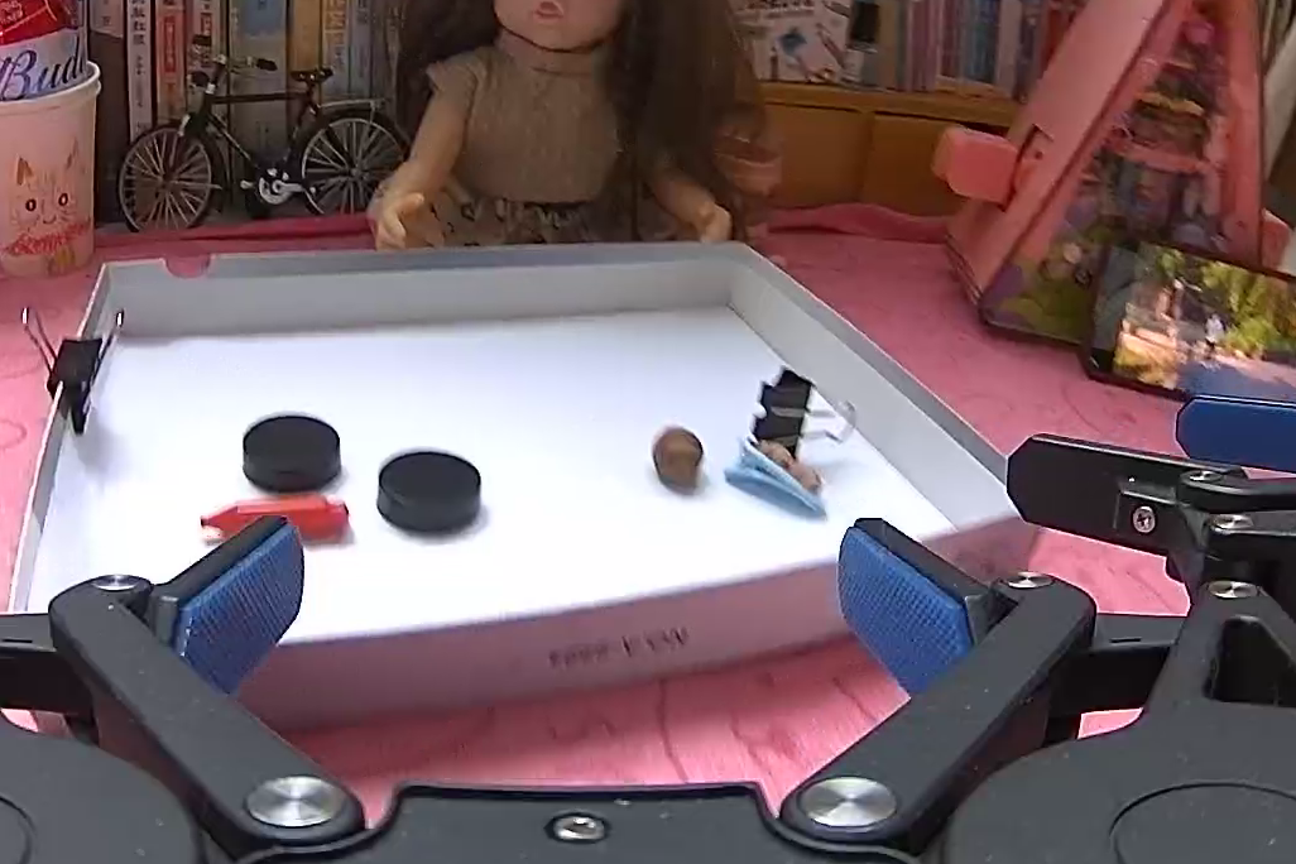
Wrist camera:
Does the black round disc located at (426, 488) appear somewhere other than right of the photo's centre? Yes
Looking at this photo directly, which side of the picture is the black round disc on, left or right? Left
